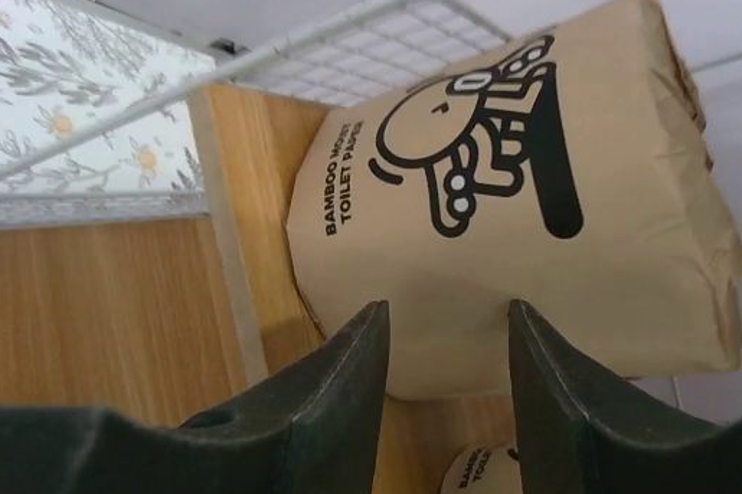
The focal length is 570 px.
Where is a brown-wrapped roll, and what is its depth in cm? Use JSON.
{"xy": [525, 205], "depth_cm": 14.4}
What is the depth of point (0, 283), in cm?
30.3
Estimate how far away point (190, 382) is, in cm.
39.0
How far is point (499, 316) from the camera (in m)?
0.155
